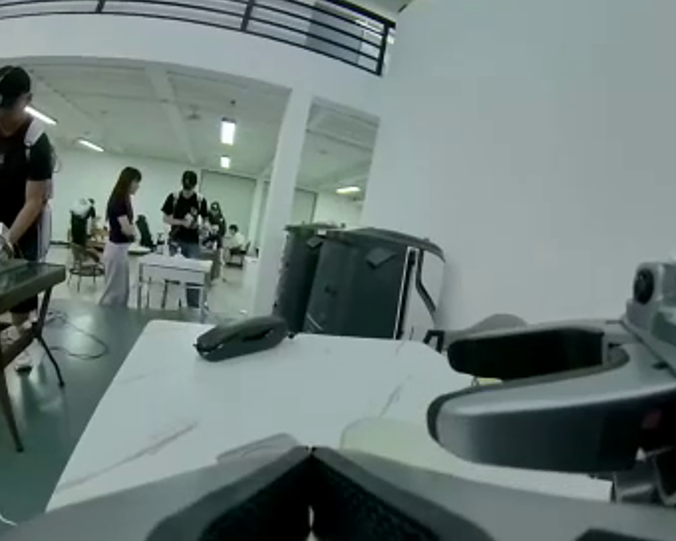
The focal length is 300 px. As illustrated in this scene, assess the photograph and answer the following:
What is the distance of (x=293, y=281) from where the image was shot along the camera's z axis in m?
2.255

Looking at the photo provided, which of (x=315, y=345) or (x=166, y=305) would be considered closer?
(x=315, y=345)

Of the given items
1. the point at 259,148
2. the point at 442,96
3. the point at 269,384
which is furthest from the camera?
the point at 259,148

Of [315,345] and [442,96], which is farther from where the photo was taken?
[442,96]

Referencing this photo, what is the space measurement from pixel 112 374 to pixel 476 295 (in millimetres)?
2190

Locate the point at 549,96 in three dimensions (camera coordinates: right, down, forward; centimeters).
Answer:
(113.8, -94.1, 135.0)

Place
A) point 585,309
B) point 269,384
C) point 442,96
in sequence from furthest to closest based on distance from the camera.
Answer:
point 442,96
point 585,309
point 269,384

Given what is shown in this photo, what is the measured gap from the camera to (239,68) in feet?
8.168

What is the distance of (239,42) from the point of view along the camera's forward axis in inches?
96.63

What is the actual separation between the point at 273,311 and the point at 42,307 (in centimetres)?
174.1

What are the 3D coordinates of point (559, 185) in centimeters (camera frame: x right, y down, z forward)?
(107.8, -42.4, 129.5)

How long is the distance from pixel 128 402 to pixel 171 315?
2.860 m

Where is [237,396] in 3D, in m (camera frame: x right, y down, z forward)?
(-0.136, 0.172, 0.372)

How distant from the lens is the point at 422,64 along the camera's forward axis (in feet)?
7.872

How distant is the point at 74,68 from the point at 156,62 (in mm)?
1136

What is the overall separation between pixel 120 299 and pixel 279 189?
75.12 inches

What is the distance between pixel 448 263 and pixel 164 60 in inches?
118.17

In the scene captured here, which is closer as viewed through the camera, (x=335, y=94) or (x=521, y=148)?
(x=521, y=148)

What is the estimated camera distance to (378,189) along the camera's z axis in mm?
2793

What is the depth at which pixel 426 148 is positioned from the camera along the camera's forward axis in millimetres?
2250

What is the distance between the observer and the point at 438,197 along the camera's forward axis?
2056 mm

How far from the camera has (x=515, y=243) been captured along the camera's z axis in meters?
1.478

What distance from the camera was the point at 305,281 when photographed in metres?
2.162
